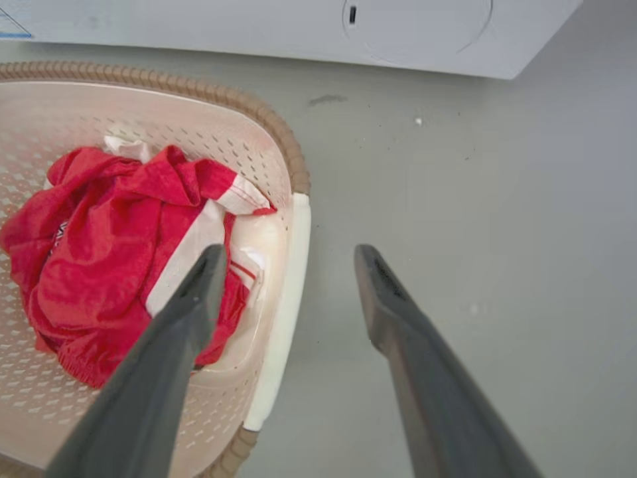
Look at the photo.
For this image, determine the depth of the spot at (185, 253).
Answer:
The spot at (185, 253) sits about 29.2 cm away.
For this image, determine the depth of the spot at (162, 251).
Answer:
The spot at (162, 251) sits about 29.7 cm away.
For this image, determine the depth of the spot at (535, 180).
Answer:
The spot at (535, 180) sits about 36.0 cm away.
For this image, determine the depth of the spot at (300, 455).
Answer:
The spot at (300, 455) sits about 31.2 cm away.
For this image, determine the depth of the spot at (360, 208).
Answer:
The spot at (360, 208) sits about 35.6 cm away.
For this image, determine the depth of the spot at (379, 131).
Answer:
The spot at (379, 131) sits about 37.3 cm away.
